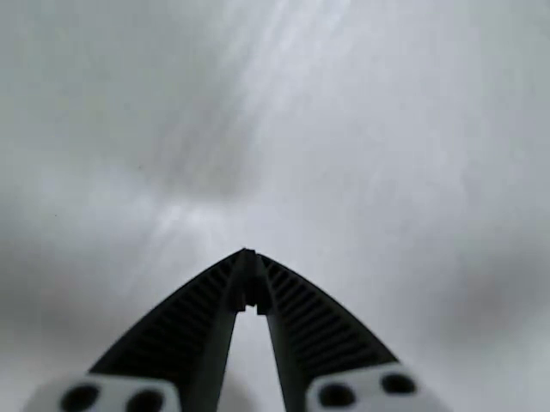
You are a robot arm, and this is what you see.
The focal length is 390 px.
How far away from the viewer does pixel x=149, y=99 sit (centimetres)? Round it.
13 centimetres
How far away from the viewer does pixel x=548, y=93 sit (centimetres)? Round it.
14 centimetres
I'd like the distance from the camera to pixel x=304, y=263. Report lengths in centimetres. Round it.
15 centimetres
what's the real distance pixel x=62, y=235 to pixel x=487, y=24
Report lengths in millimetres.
167 millimetres
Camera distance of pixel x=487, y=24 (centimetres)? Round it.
13 centimetres
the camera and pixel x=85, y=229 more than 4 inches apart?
yes
